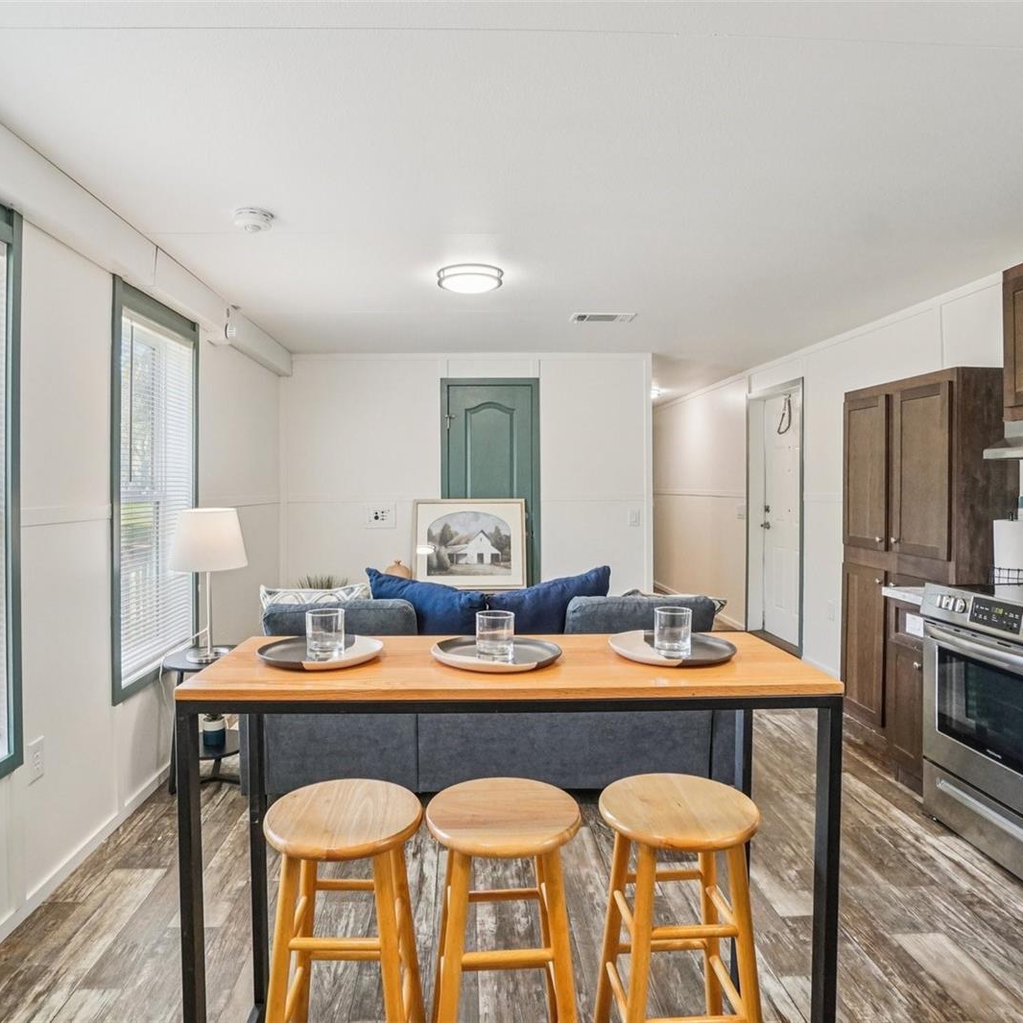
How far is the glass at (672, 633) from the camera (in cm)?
138.5
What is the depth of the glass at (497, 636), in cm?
136.5
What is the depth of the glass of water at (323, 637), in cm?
137.0
